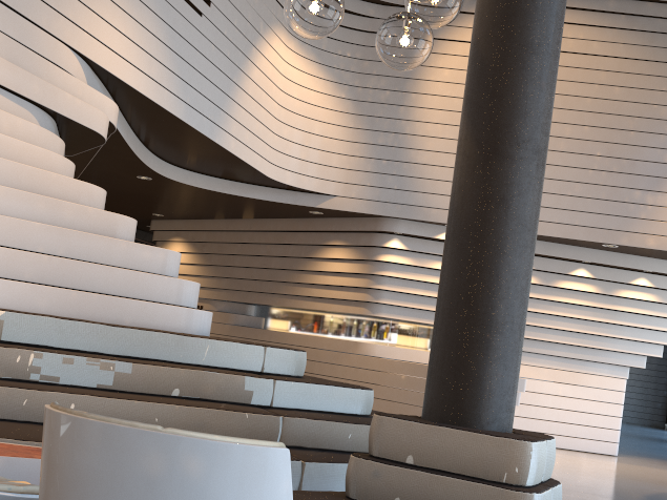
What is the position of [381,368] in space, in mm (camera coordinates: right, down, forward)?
(636, 1573, 12337)

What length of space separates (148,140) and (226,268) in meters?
4.78

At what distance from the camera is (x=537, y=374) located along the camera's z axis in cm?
1303

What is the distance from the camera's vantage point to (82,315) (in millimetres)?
5255

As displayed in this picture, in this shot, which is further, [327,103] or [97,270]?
[327,103]

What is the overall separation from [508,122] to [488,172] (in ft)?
0.72

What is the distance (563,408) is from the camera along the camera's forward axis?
13057 millimetres

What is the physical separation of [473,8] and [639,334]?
496cm

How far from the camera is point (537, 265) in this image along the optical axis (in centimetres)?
1250

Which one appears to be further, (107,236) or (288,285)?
(288,285)

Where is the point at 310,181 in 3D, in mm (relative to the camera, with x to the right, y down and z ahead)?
(-300, -867, 11792)

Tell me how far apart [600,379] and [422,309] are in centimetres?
275

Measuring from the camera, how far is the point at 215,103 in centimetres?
946

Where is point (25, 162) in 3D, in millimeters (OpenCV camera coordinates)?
(-1961, -561, 5800)

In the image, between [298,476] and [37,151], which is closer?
[298,476]

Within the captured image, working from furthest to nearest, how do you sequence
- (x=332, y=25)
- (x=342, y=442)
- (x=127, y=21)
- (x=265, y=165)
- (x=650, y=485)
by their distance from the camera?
1. (x=265, y=165)
2. (x=650, y=485)
3. (x=127, y=21)
4. (x=342, y=442)
5. (x=332, y=25)

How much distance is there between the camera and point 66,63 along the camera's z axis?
6.77 meters

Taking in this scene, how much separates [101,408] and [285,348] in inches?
57.5

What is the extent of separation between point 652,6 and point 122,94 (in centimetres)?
721

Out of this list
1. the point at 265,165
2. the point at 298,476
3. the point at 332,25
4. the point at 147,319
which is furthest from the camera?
the point at 265,165

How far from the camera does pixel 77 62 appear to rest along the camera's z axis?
6941 millimetres

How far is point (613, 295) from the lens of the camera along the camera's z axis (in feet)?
42.2

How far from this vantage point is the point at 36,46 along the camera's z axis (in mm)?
6373
